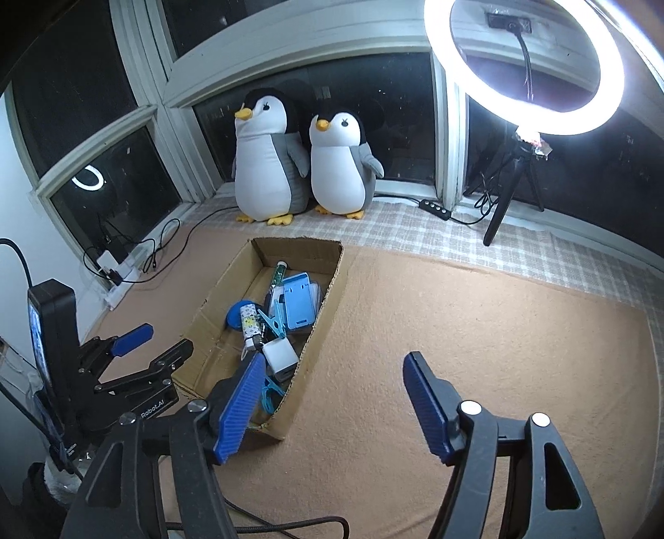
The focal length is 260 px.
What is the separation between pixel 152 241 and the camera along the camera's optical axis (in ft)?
2.068

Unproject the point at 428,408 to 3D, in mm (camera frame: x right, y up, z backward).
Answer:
(34, -47, -75)

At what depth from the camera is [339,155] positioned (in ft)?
1.401

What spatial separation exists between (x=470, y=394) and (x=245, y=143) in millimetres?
571

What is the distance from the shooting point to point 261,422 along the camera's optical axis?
25.4cm

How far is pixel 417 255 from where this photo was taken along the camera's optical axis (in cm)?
40.1

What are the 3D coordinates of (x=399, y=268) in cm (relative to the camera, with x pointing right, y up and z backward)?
(10.5, 0.3, -39.1)

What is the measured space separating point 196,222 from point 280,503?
69.2 cm

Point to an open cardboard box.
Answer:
(327, 290)

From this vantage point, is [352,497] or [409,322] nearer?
[352,497]

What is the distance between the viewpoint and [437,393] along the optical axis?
0.077m

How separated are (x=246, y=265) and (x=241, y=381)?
0.340 metres

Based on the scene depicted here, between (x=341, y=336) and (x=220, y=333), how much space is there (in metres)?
0.184

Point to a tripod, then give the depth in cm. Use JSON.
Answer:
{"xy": [510, 185], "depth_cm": 32.4}

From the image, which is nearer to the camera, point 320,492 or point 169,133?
point 320,492

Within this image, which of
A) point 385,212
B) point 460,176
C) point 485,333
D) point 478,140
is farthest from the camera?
point 385,212

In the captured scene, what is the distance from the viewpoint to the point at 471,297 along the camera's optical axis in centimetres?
32.6

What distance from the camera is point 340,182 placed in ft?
1.489

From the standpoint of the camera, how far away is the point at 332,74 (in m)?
0.408
